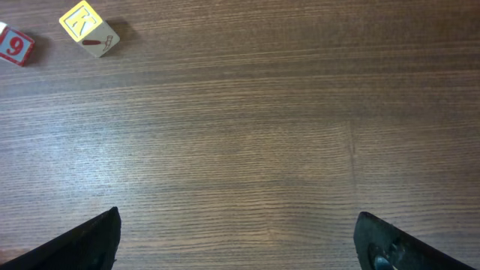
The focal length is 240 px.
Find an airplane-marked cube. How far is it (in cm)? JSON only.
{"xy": [88, 30], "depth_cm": 20.9}
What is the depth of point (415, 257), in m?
0.06
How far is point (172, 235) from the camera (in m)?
0.21
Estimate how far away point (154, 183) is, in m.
0.21
